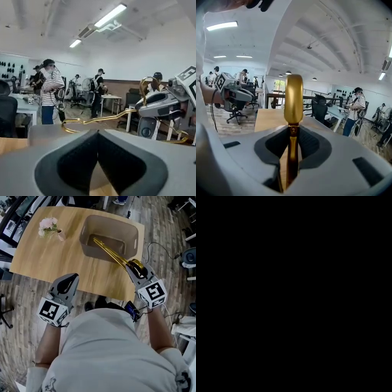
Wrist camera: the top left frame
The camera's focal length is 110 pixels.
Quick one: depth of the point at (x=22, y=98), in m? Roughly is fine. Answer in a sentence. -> In camera coordinates, the point at (x=22, y=98) has a depth of 1.70 metres.
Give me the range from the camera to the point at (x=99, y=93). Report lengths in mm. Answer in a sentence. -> In this image, the depth of the point at (x=99, y=93) is roughly 3740 millimetres.
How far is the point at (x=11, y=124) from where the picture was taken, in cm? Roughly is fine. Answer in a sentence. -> The estimated depth of the point at (x=11, y=124) from the camera is 94 centimetres.
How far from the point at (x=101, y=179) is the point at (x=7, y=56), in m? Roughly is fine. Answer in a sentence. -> The straight-line distance between the point at (x=7, y=56) and the point at (x=101, y=179) is 7.53 metres.
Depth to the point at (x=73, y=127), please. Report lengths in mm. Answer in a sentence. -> From the viewpoint of this photo, the point at (x=73, y=127) is 586 millimetres away.
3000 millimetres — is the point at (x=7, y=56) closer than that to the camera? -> No
